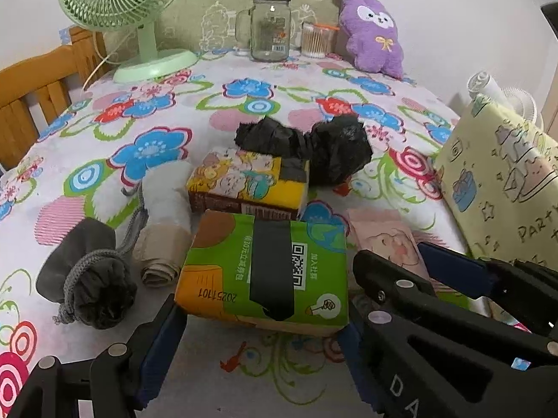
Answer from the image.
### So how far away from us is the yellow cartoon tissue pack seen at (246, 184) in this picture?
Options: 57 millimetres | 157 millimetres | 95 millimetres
157 millimetres

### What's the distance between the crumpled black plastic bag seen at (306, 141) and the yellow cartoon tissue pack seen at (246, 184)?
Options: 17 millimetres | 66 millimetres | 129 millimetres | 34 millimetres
66 millimetres

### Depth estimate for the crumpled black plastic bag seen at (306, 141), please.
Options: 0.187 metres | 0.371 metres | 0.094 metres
0.187 metres

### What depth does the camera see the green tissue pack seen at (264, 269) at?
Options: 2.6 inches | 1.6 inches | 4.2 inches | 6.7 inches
4.2 inches

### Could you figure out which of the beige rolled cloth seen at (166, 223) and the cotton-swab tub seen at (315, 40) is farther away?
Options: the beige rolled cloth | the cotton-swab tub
the cotton-swab tub

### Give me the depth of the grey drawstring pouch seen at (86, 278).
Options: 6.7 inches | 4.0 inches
4.0 inches

